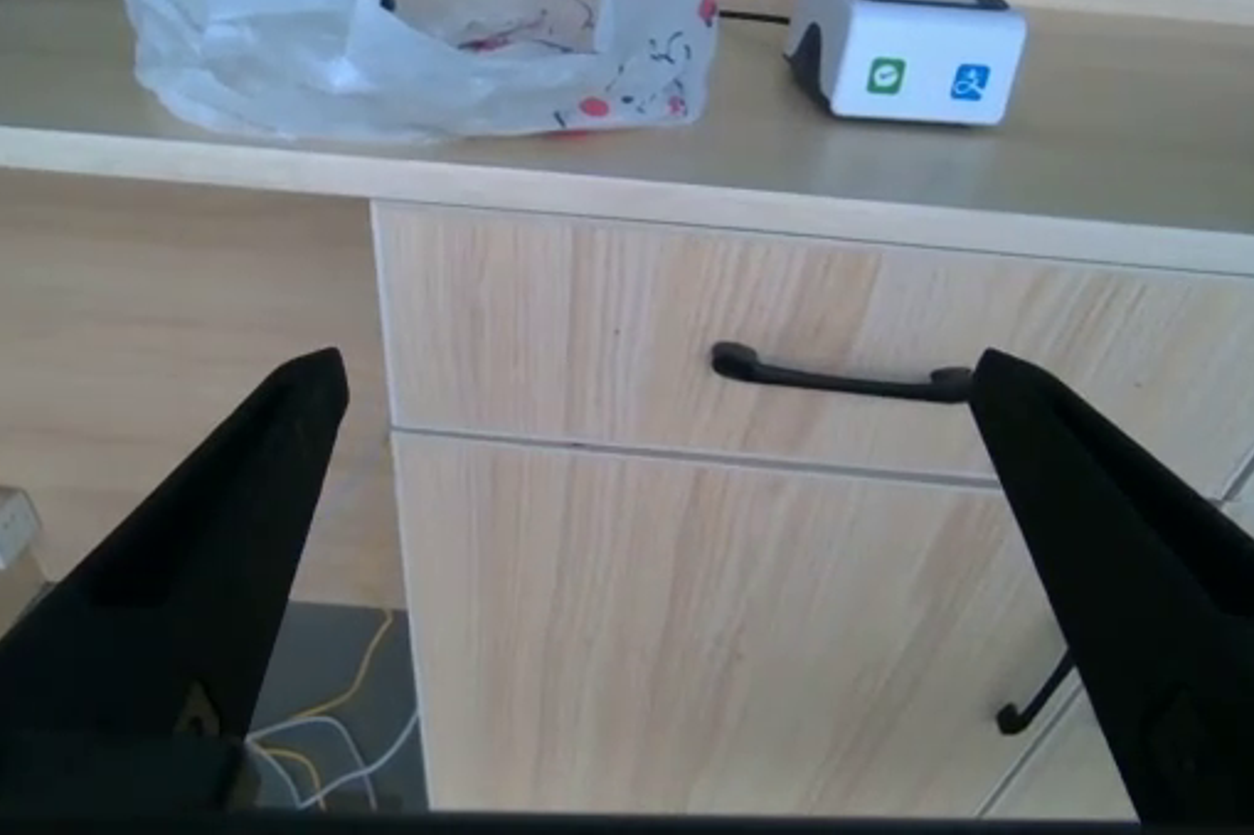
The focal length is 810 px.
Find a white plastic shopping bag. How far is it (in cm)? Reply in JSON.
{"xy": [422, 38], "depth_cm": 27.0}
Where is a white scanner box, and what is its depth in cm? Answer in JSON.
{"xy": [912, 28], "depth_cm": 40.0}
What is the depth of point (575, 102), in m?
0.353
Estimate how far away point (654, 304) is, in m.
0.379
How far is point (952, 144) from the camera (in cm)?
41.2
